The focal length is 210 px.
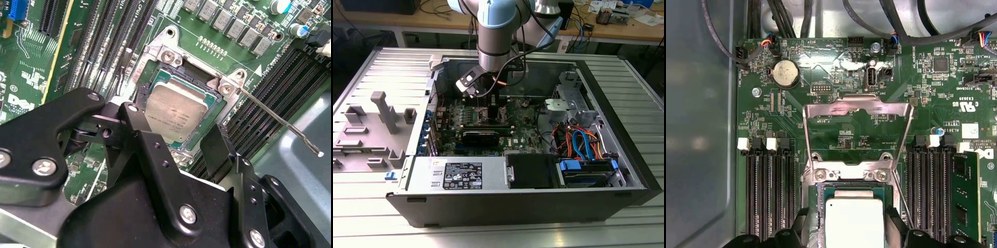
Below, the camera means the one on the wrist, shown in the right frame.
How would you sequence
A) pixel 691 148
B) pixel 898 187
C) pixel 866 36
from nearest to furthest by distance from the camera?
pixel 691 148 < pixel 898 187 < pixel 866 36

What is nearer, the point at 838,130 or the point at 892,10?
the point at 892,10

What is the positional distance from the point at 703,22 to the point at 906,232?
0.566ft

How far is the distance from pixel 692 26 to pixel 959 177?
7.74 inches

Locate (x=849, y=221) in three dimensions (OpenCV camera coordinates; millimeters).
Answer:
(13, 68, 147)

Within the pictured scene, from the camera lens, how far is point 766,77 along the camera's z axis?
0.536 feet

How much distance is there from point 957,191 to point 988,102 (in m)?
0.076

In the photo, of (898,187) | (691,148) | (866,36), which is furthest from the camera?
(866,36)

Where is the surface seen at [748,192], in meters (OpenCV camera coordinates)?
(-0.064, 0.050, 0.158)

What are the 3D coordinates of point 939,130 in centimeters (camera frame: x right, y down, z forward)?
(8.2, 0.3, 15.3)

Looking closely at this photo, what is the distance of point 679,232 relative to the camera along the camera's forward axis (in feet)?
0.348

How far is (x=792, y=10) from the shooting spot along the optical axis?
7.19 inches

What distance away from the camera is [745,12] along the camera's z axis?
7.00 inches

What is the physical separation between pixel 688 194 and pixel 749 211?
55 millimetres

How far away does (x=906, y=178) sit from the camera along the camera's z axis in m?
0.158

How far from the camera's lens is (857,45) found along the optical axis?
162mm

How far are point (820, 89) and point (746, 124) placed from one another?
6.5 centimetres

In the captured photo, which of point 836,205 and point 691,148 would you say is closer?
point 691,148

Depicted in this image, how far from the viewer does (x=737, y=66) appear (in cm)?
16.0

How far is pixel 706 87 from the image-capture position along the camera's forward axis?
0.130 m

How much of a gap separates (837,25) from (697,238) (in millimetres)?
184

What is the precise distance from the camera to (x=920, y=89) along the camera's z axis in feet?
0.530

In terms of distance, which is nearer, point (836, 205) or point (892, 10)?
point (892, 10)
